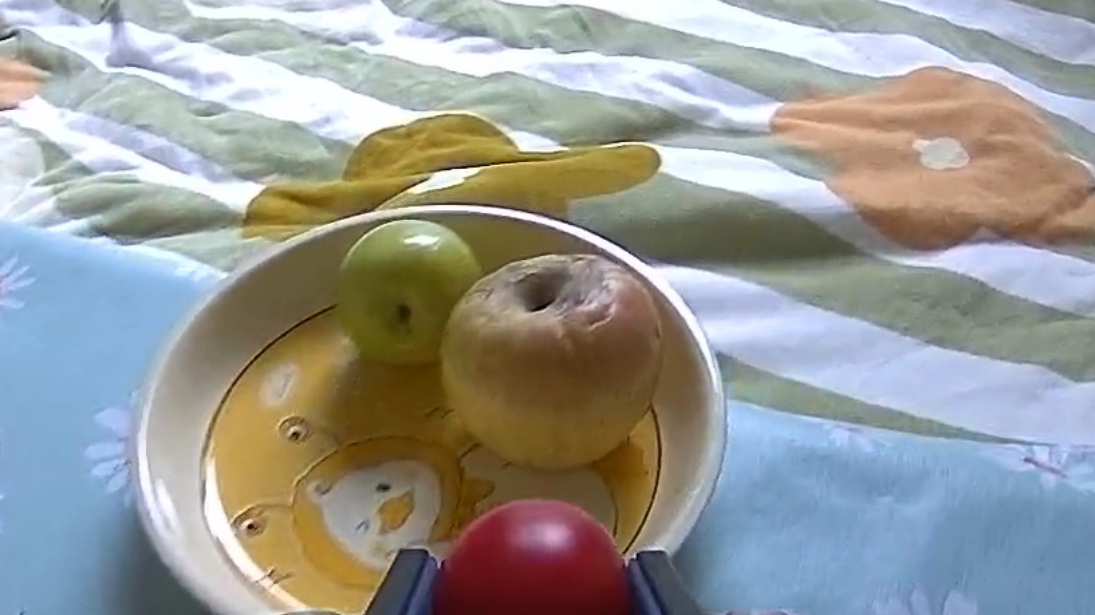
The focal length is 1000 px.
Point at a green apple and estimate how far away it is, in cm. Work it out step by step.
Position in the image: (402, 279)
Opposite edges: (364, 355), (435, 222)
Size in pixels = √((435 - 364)² + (355 - 222)²) = 151 px
True size ≈ 5.5 cm
Depth = focal length × true size / size in pixels = 1000 × 5.5 / 151 = 36.4 cm
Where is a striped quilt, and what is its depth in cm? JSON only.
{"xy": [946, 176], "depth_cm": 76.0}
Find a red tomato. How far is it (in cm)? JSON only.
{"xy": [536, 587], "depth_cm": 13.0}
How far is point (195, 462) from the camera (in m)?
0.342
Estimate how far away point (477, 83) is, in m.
0.883
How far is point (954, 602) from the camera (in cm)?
30.9
